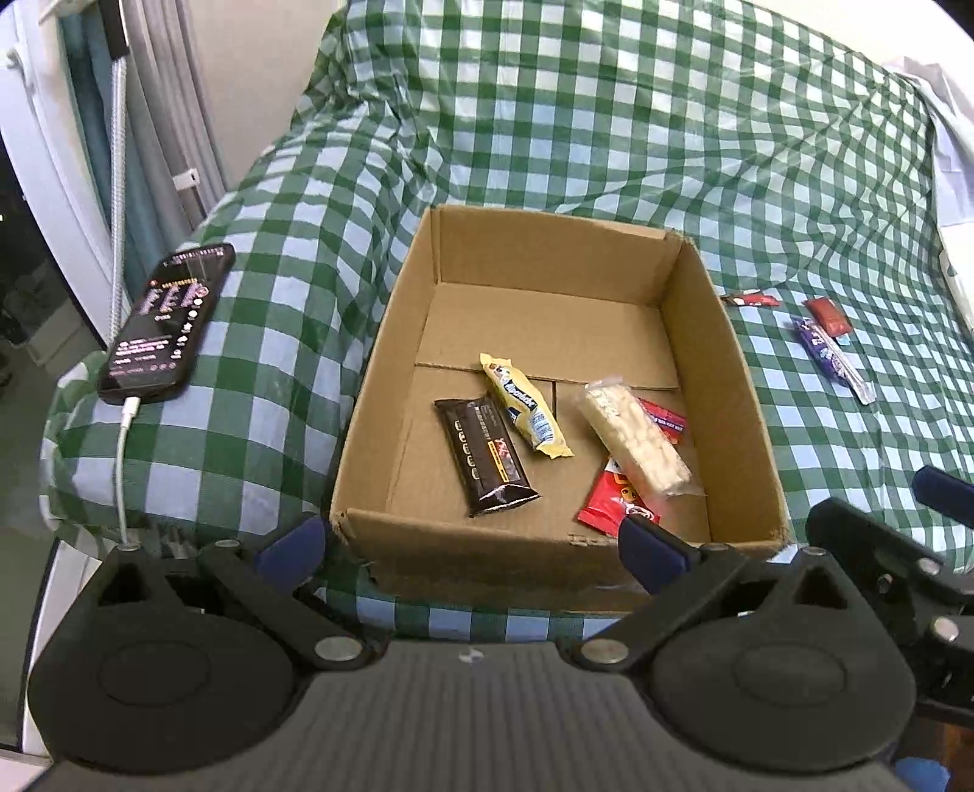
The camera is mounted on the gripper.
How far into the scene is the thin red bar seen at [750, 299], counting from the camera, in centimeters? 52.3 cm from the camera.
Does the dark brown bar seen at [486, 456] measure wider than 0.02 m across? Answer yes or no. yes
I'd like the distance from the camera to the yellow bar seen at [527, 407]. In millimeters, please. Around 361 mm.
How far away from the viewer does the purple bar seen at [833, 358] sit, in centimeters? I'd say 44.4 cm.
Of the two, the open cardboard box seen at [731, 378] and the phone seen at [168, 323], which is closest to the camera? It's the phone.
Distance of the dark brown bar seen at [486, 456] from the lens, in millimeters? Close to 344 mm.
